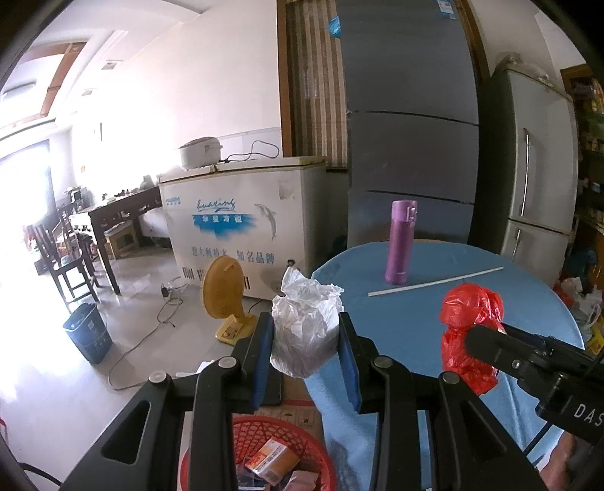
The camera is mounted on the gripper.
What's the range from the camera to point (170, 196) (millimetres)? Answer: Approximately 1364 millimetres
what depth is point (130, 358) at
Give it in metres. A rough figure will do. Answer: Approximately 1.03 metres
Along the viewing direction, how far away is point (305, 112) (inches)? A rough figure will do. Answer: Approximately 60 inches
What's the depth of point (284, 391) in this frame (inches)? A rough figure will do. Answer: Approximately 20 inches
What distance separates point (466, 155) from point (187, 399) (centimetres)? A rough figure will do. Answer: Approximately 106 centimetres
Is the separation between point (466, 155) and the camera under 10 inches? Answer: No
